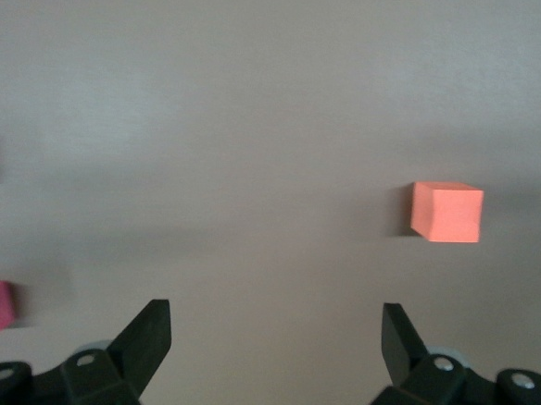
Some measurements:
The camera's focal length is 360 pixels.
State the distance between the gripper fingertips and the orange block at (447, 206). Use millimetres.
Roughly 303mm
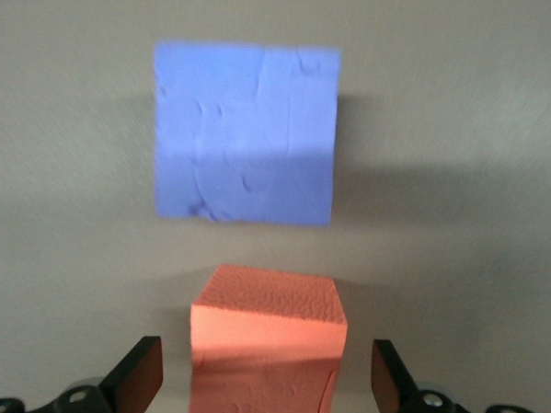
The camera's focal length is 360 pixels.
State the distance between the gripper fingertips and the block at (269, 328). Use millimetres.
Roughly 40mm
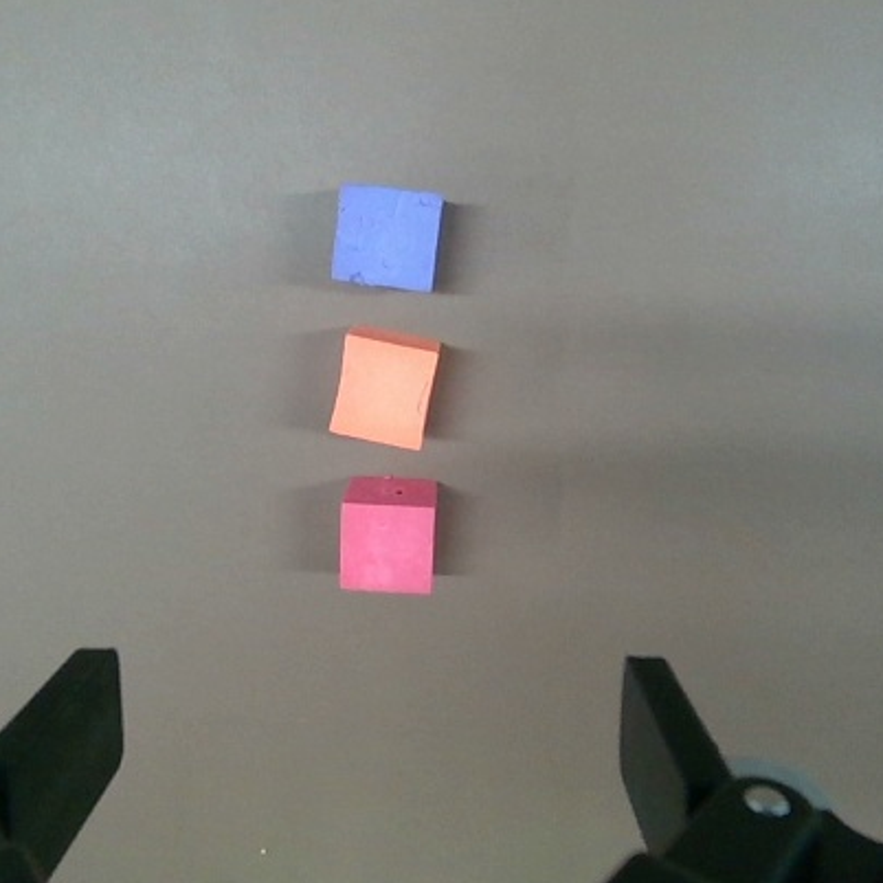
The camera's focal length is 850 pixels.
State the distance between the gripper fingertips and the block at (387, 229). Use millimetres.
Roughly 381mm
